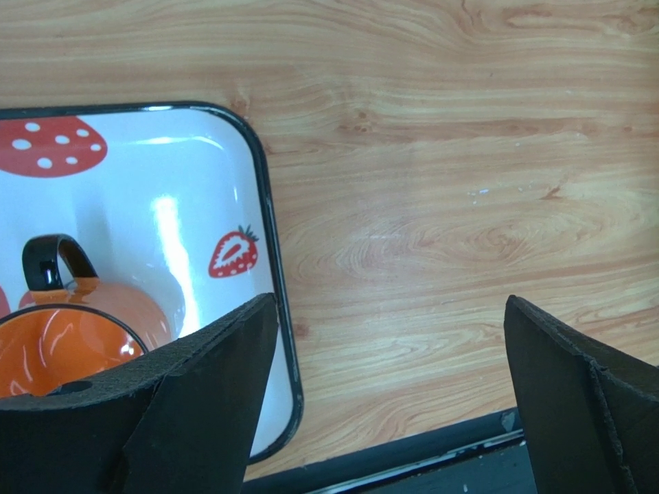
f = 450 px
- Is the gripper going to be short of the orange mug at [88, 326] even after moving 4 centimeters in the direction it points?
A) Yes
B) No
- A) Yes
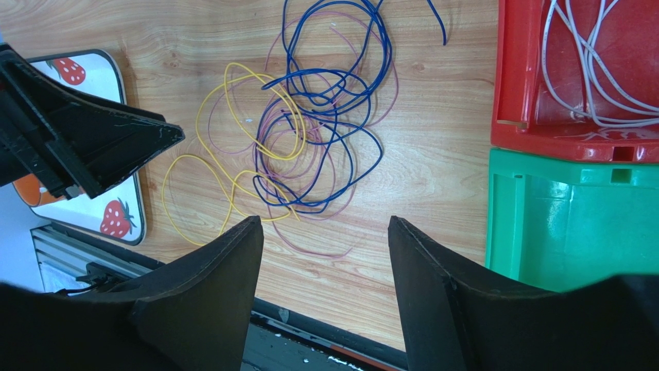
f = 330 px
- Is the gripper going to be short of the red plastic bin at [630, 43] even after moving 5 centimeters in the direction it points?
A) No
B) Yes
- B) Yes
